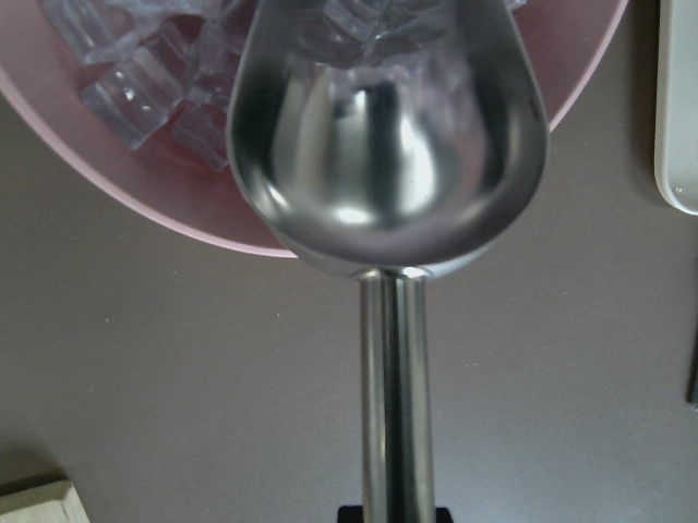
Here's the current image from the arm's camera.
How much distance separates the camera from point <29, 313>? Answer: 240 millimetres
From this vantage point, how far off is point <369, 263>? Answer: 128 millimetres
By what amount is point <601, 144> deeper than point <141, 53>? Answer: 82 millimetres
